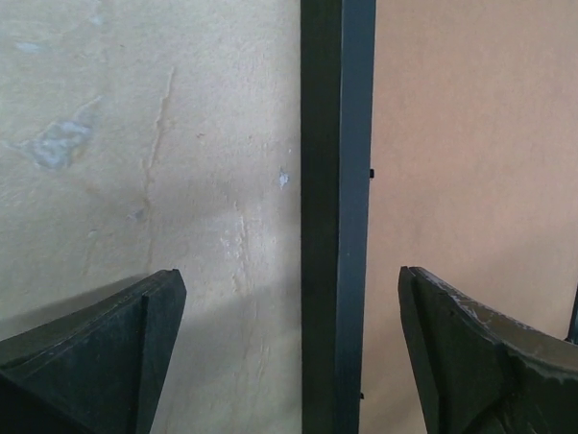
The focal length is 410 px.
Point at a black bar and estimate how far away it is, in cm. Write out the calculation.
Position in the image: (342, 249)
Endpoints: (301, 203), (366, 203)
Size in pixels = 366 - 301 = 65 px
True size ≈ 3.0 cm
Depth = focal length * true size / size in pixels = 410 * 3.0 / 65 = 18.9 cm
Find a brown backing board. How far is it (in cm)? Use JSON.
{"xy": [500, 45], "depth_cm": 23.5}
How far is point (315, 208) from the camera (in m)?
0.184
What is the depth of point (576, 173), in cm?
34.4
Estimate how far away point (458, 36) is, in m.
0.210
